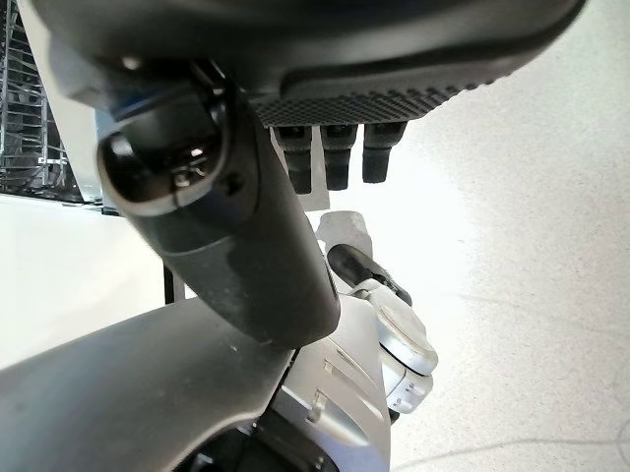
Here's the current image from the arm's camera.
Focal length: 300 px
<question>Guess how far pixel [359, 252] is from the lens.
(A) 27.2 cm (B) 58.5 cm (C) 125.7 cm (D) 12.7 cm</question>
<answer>B</answer>
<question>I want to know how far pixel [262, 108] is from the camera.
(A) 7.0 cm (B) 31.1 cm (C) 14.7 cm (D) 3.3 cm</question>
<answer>A</answer>
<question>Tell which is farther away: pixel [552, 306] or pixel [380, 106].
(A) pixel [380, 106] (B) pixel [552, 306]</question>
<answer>B</answer>
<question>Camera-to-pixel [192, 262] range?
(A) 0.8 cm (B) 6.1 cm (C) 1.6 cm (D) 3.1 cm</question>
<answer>B</answer>
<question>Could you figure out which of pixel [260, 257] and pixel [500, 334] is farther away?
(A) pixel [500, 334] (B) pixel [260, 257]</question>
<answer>A</answer>
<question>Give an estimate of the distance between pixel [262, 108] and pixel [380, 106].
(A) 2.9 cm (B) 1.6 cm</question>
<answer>A</answer>
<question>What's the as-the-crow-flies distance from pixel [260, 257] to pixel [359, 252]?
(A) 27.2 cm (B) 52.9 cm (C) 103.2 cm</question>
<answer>B</answer>
